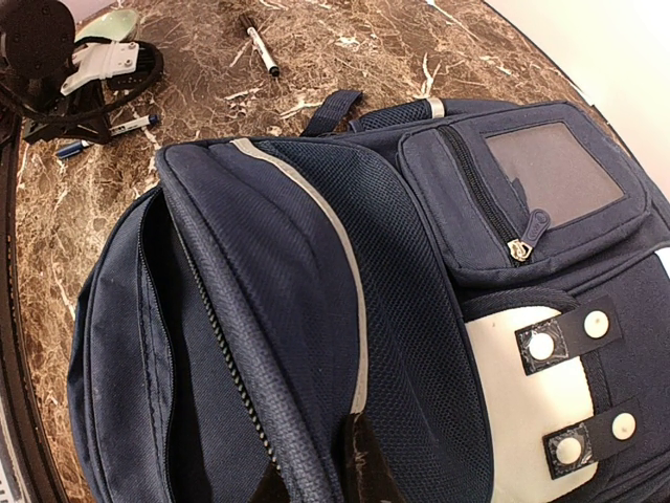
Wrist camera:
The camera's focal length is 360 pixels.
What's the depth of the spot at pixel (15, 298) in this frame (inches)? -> 11.3 inches
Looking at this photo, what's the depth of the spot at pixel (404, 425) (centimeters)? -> 12.1 centimeters
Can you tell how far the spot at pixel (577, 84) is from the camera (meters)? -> 0.365 meters
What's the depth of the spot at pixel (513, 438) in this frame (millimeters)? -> 142 millimeters
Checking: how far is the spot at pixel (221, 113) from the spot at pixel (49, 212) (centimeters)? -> 22.7 centimeters
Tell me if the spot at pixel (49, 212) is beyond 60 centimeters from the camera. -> No
